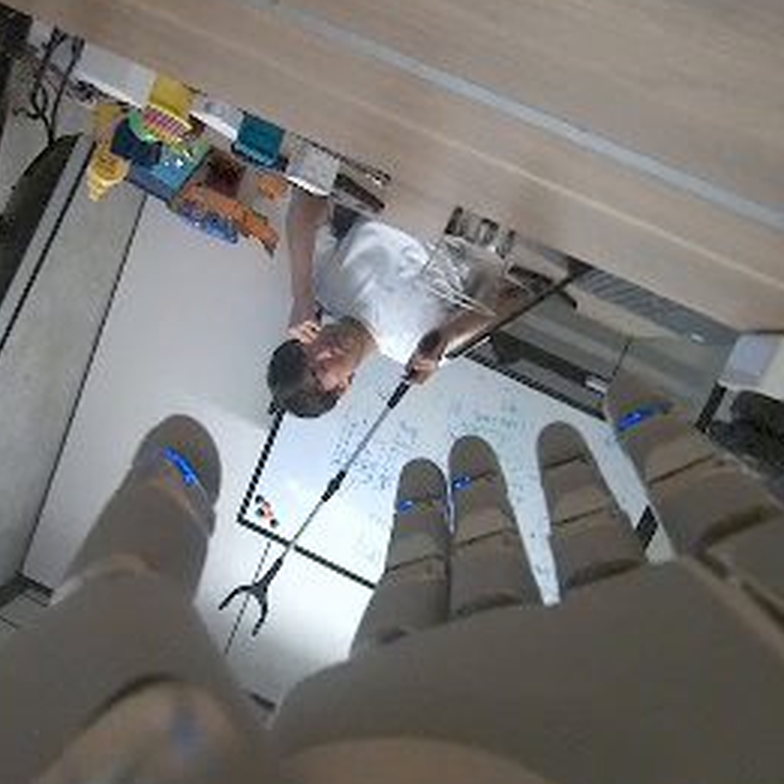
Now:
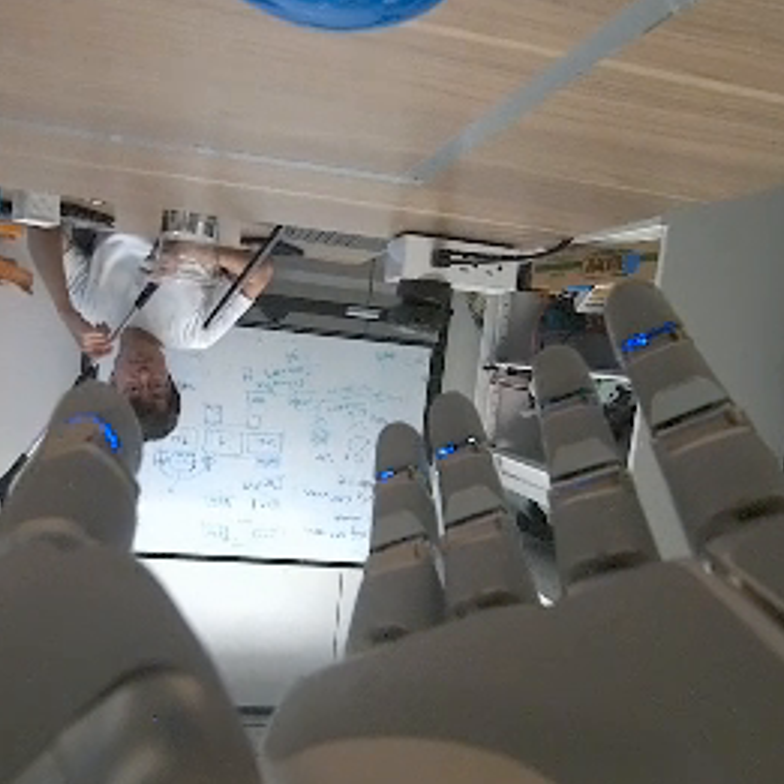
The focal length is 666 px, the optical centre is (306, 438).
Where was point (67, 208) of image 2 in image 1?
[343, 181]
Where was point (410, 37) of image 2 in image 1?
out of view
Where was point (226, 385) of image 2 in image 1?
[429, 413]
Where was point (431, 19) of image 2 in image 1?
out of view
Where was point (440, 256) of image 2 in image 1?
out of view
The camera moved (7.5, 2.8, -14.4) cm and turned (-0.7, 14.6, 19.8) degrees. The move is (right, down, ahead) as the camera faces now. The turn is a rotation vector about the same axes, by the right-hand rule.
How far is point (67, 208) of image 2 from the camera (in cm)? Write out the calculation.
In image 1: (343, 181)
Lens distortion: small, but non-square pixels can throw off triangulation
Depth by eye ≈ 110.2 cm
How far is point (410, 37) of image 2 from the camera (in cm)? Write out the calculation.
In image 1: out of view, so can't triangulate
Depth by eye ≈ 29.4 cm
